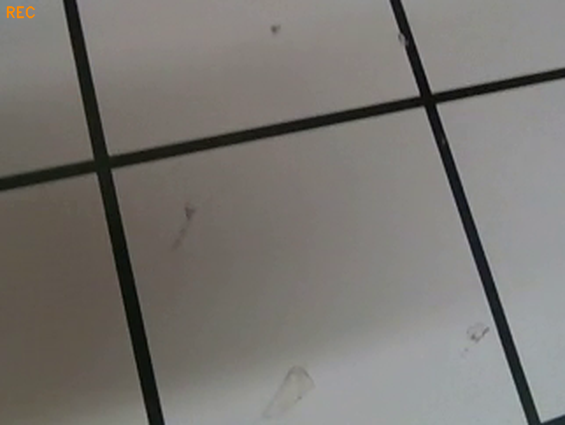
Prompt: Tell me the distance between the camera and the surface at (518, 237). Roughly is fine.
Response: Approximately 8 in

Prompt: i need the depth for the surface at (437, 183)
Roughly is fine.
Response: Approximately 8 in

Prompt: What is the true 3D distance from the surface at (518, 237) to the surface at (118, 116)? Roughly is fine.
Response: Approximately 5 in

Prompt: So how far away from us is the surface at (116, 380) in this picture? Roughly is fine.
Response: Approximately 7 in

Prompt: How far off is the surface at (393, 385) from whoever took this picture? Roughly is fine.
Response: Approximately 8 in

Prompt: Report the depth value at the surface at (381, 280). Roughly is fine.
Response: Approximately 8 in

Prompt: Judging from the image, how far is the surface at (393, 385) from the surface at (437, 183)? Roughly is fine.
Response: Approximately 2 in

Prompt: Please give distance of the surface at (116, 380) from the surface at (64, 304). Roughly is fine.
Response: Approximately 1 in

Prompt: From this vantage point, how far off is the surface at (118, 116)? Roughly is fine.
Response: Approximately 8 in

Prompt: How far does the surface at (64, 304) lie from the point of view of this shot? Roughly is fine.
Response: Approximately 7 in

